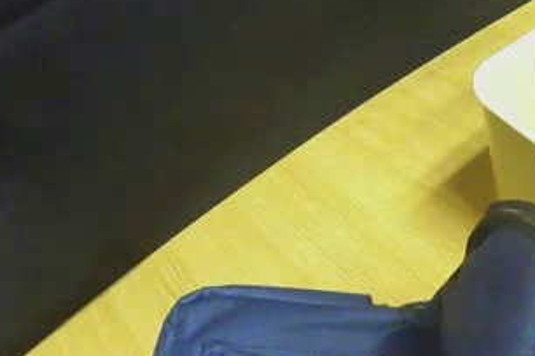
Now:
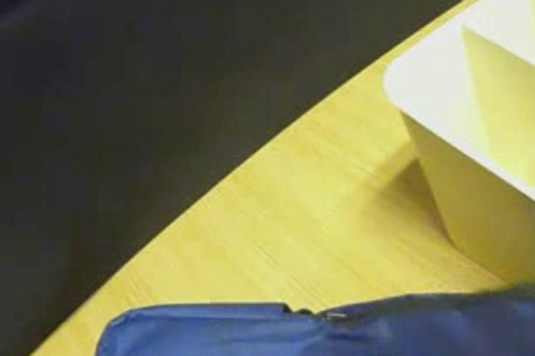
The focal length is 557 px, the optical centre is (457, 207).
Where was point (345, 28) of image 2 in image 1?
[406, 28]
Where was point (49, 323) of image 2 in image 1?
[78, 301]
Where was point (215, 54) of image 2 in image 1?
[285, 41]
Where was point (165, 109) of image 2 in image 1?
[228, 90]
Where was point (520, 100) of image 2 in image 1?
out of view
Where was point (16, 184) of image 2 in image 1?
[69, 153]
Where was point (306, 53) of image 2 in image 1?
[368, 48]
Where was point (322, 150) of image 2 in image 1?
[374, 146]
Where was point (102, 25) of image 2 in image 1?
out of view
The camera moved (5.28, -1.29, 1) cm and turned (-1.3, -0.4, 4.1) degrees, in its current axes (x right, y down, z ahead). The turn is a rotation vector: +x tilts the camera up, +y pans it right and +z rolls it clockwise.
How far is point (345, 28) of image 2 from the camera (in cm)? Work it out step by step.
Same point in image 1: (406, 28)
Lens distortion: too large to triangulate
Depth by eye ≈ 56.7 cm
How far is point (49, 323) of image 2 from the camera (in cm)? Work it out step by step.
Same point in image 1: (78, 301)
Lens distortion: too large to triangulate
Depth by eye ≈ 45.5 cm
